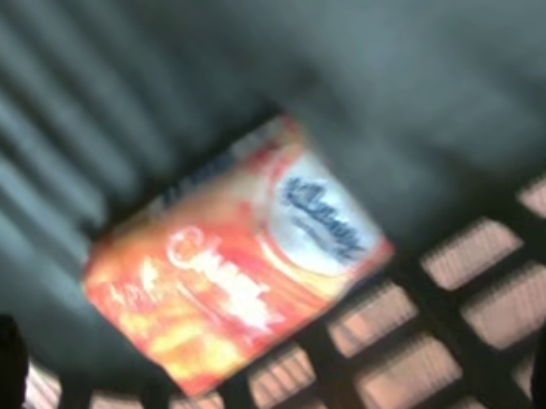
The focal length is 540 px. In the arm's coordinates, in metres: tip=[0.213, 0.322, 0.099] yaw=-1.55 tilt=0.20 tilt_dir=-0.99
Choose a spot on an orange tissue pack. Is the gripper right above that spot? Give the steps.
Orange tissue pack: at (229, 264)
Going straight down, the gripper lands at: (214, 213)
Error right in the image ≈ 0.003 m
Error up in the image ≈ -0.013 m
Image right, in the arm's axes = (cos(yaw), sin(yaw)) = (cos(-1.55), sin(-1.55)) = (0.021, -1.000)
Image up, in the arm's axes = (-sin(yaw), cos(yaw)) = (1.000, 0.021)
Move = error right × image right + error up × image up = 0.003 × (0.021, -1.000) + (-0.013) × (1.000, 0.021) = (-0.013, -0.003) m
Target = tip + move = (0.213, 0.322) + (-0.013, -0.003) = (0.200, 0.319) m
Length of the move = √((-0.013)² + (-0.003)²) = 0.013 m
Lined up (within 0.02 m)? 0.013 < 0.02, so yes
